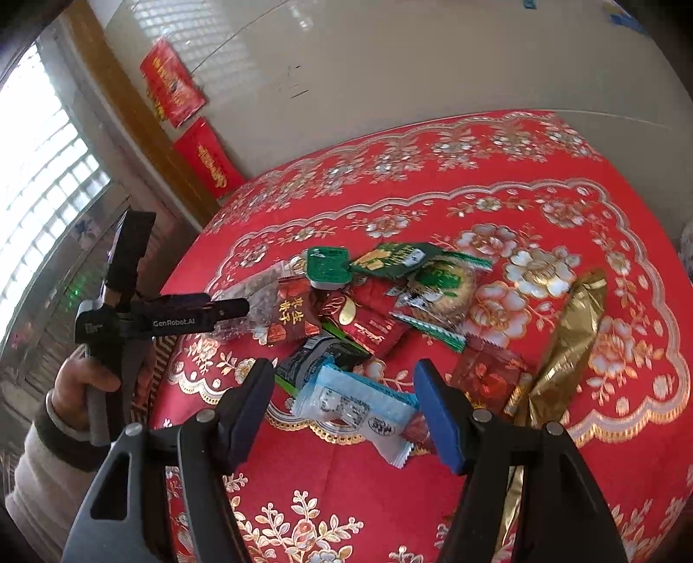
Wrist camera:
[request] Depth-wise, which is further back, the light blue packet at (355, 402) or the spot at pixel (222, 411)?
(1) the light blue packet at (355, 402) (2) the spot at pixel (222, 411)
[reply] (1)
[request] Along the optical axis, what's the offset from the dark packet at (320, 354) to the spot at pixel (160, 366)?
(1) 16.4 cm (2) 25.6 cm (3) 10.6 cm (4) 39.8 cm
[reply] (3)
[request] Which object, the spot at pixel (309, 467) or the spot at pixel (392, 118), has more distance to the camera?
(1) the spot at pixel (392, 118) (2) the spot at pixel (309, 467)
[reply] (1)
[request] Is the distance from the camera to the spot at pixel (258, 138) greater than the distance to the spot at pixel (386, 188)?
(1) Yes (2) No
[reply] (1)
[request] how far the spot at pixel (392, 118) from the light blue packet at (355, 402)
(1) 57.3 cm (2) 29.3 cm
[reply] (1)
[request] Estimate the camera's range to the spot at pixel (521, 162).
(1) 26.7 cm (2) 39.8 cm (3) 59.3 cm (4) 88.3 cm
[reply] (1)
